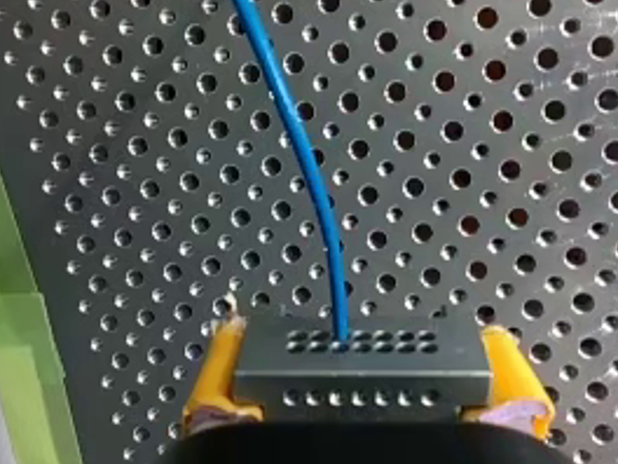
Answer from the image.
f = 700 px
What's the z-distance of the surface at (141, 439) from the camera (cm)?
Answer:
About 36.5 centimeters.
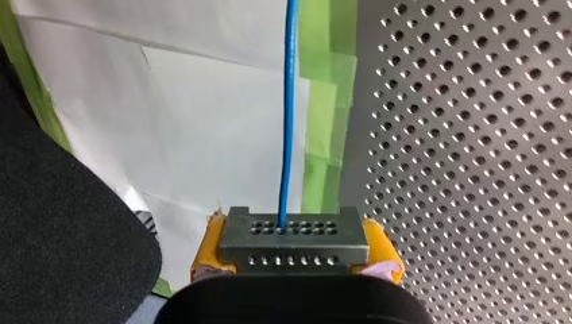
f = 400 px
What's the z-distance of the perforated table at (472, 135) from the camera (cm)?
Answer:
About 33.8 centimeters.
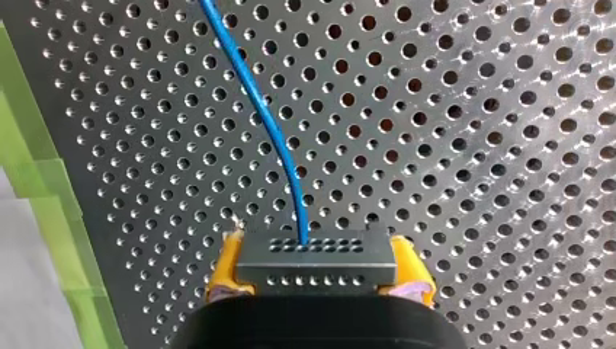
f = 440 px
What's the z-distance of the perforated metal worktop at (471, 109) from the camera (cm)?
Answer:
About 25.8 centimeters.
